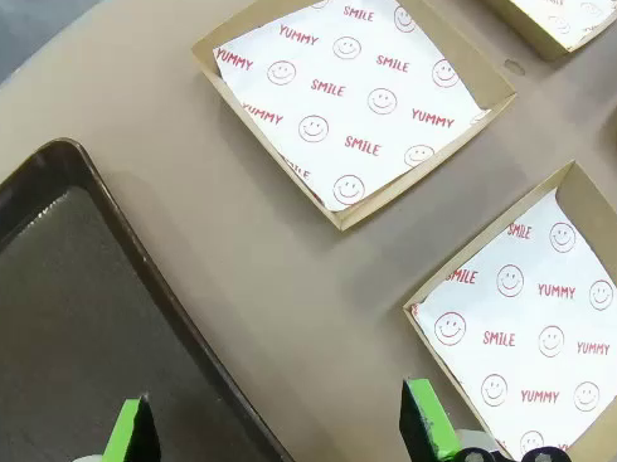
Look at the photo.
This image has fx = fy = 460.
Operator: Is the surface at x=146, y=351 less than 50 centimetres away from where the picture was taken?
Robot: yes
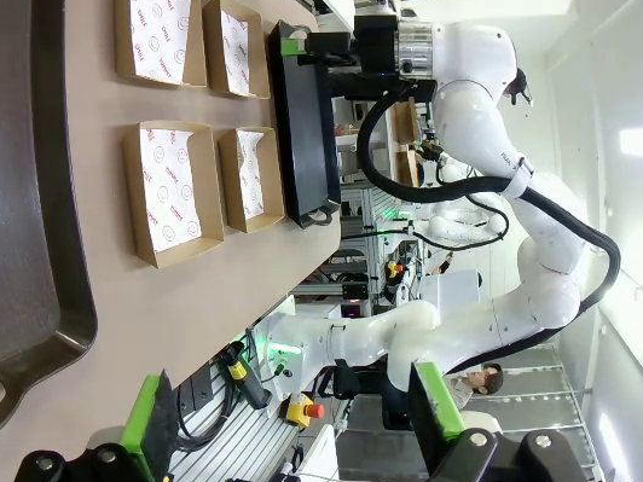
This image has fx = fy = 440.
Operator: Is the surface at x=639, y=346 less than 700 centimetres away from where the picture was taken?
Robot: yes
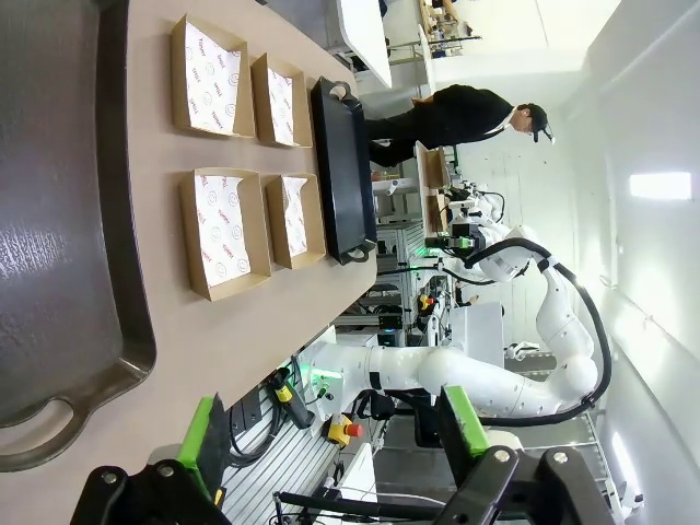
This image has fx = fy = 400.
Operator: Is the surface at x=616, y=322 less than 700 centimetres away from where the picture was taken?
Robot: yes
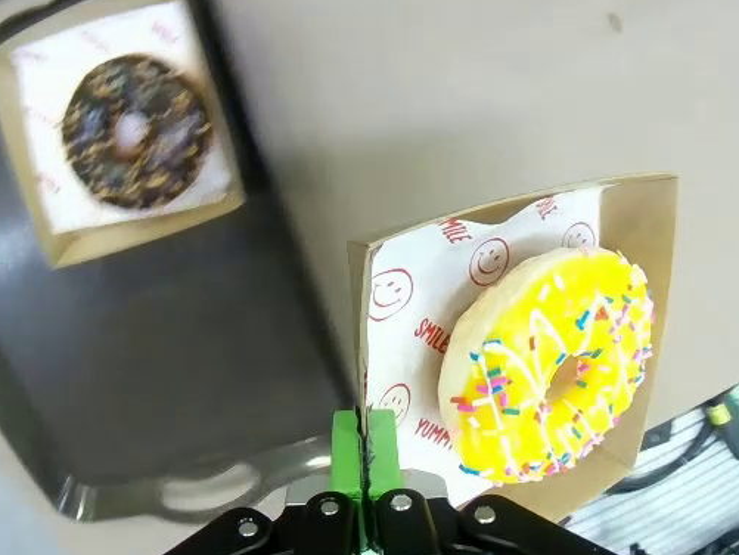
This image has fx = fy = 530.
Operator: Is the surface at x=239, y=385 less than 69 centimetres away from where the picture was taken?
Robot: yes
